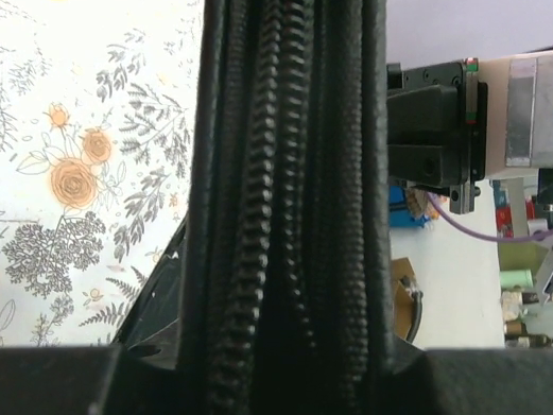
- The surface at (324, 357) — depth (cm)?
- 6.5 cm.
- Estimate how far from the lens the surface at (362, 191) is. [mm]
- 73 mm.
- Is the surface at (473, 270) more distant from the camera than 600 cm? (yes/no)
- No.
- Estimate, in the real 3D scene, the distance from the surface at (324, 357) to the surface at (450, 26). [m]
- 0.728 m.
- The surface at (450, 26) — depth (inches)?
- 26.1 in.
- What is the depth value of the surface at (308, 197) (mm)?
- 75 mm.
